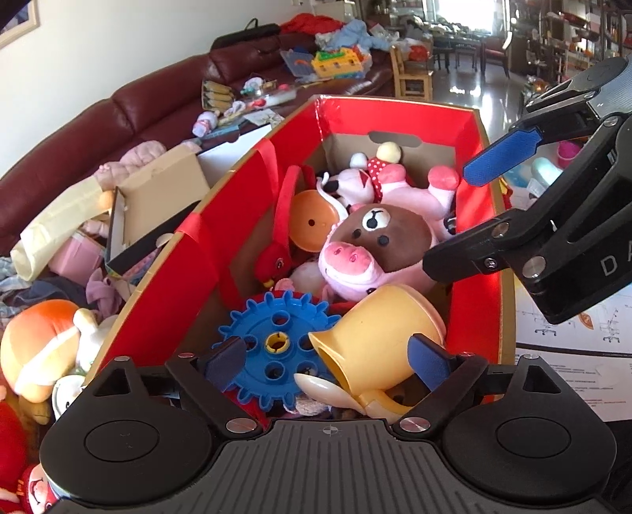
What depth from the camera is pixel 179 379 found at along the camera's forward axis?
8.0 cm

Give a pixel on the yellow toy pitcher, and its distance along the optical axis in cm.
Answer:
(379, 336), 20.7 cm

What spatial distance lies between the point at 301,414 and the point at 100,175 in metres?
1.119

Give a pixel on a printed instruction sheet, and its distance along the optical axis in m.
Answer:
(565, 336), 0.329 m

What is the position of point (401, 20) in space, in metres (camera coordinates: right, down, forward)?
(1.177, -4.021, 3.419)

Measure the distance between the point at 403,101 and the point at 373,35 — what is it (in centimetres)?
307.0

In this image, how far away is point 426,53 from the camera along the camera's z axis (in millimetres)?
2315

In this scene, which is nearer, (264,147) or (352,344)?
(352,344)

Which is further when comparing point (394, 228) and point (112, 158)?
point (112, 158)

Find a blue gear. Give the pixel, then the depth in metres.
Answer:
(273, 348), 0.268 metres

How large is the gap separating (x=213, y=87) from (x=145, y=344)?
65.50 inches

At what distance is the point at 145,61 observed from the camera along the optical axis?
112.0 cm

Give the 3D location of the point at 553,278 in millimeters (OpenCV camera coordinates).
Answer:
(50, 2, 52)

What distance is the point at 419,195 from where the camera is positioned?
350 millimetres

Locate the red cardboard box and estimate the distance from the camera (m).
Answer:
(253,186), 0.329 m

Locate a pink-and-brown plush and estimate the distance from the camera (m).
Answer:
(371, 245), 0.289 m

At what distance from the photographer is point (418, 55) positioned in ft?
7.646

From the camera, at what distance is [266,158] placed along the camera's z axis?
338 millimetres

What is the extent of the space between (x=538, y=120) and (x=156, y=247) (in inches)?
21.40

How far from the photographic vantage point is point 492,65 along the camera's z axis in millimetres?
3534

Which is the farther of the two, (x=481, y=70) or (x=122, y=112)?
(x=481, y=70)

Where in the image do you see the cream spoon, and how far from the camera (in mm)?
[324,388], 198 mm

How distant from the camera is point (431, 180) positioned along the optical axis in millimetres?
341
